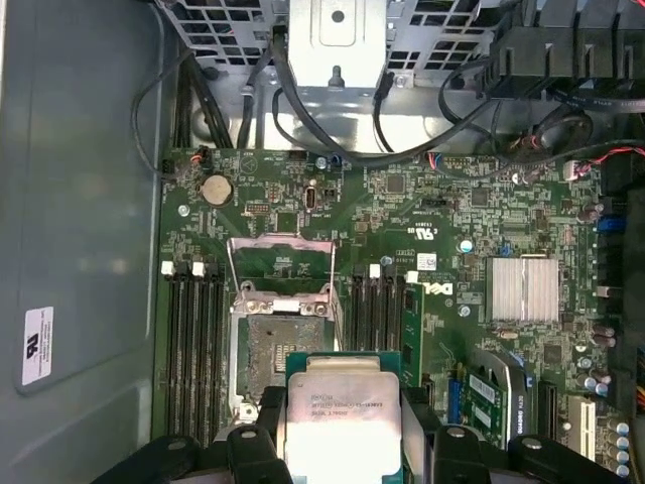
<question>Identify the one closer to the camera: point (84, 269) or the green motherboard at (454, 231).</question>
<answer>Point (84, 269)</answer>
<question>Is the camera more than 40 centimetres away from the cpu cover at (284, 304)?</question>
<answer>No</answer>
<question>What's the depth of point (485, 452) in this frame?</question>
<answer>10.7 centimetres</answer>
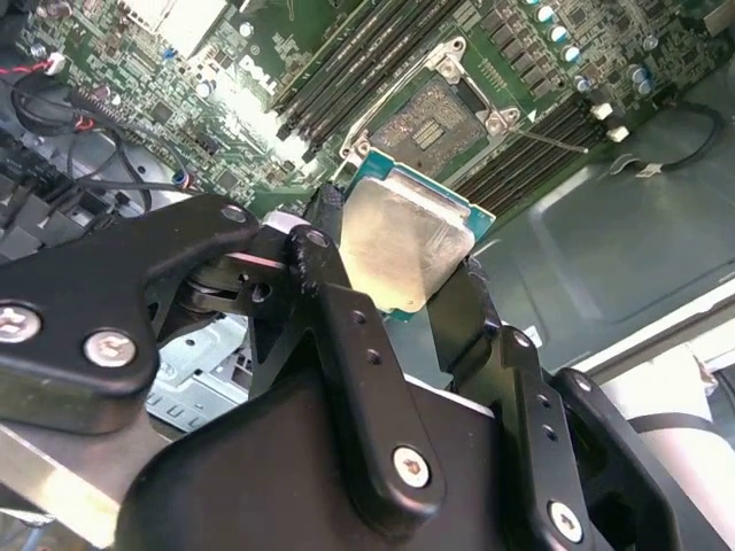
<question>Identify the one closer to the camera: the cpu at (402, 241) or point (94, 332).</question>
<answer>Point (94, 332)</answer>
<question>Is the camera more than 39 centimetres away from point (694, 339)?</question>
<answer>No</answer>
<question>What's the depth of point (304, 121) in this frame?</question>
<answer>29.0 centimetres</answer>
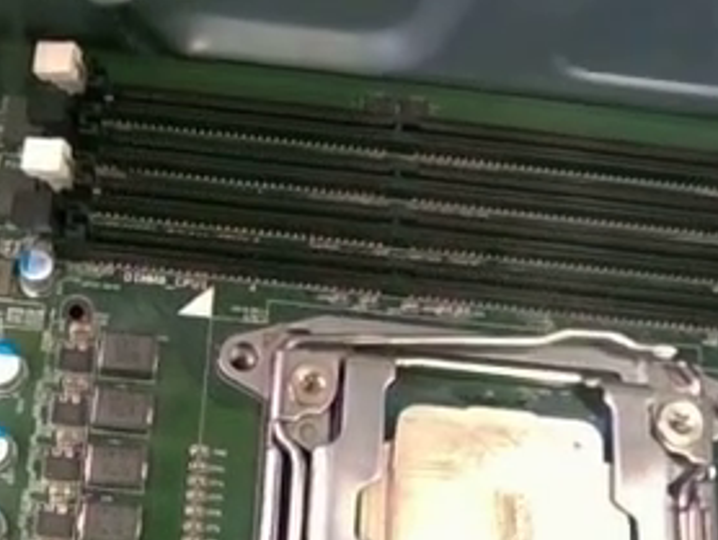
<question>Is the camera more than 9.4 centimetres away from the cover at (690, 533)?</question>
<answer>Yes</answer>
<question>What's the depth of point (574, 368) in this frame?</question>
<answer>20.4 centimetres</answer>
